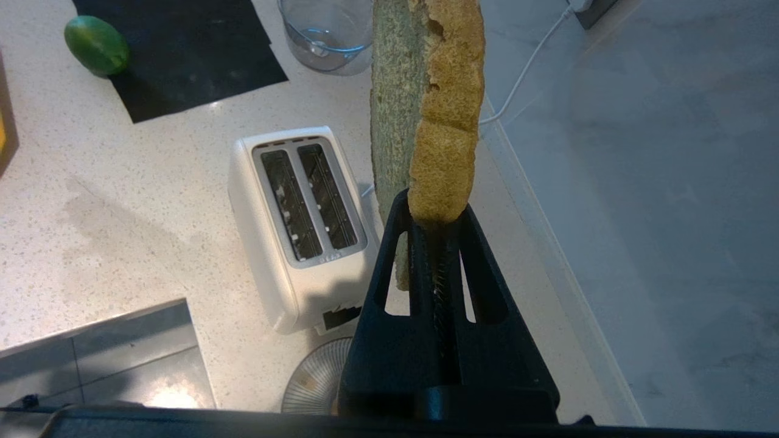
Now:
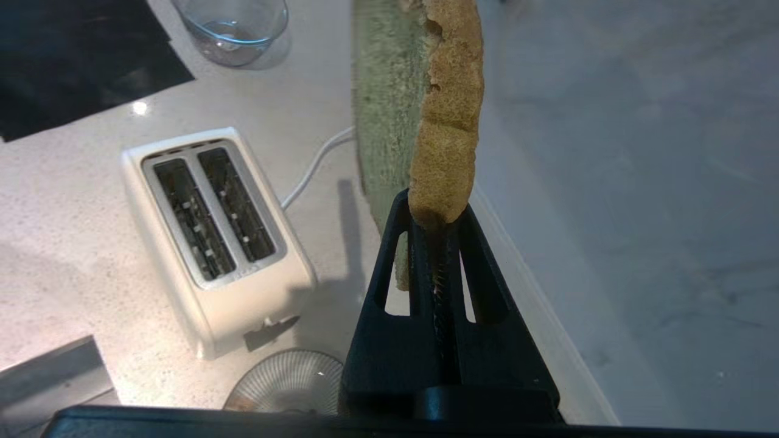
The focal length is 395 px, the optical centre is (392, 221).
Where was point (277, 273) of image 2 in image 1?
[357, 262]
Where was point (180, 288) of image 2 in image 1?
[275, 264]
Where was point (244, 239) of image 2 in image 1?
[326, 229]
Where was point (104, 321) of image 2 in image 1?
[196, 287]
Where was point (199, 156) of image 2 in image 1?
[298, 149]
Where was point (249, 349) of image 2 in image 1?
[326, 327]
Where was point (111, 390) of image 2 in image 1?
[196, 347]
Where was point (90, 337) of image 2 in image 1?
[183, 299]
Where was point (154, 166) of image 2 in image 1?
[261, 155]
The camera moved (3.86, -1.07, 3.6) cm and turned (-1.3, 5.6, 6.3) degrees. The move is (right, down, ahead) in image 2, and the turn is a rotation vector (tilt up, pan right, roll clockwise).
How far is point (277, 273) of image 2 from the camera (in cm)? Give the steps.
In image 1: (357, 262)
Lens distortion: small
With the camera's turn undone = (357, 262) rotated by (1.3, -5.6, -6.3) degrees = (322, 259)
Shift in x = 322 - 277 = 45 px
Pixels from centre = 322 - 392 = -70 px
Depth = (focal length * move right - pixels from centre * move ahead) / shift = (395 * 3.86 - (-70) * 3.6) / 45 = (1524.7 - (-252)) / 45 = 1776.7 / 45 = 39.5 cm
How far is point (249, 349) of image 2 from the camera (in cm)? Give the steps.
In image 1: (326, 327)
Lens distortion: small
With the camera's turn undone = (326, 327) rotated by (1.3, -5.6, -6.3) degrees = (298, 328)
Shift in x = 298 - 249 = 49 px
Pixels from centre = 298 - 392 = -94 px
Depth = (focal length * move right - pixels from centre * move ahead) / shift = (395 * 3.86 - (-94) * 3.6) / 49 = (1524.7 - (-338.4)) / 49 = 1863.1 / 49 = 38.0 cm
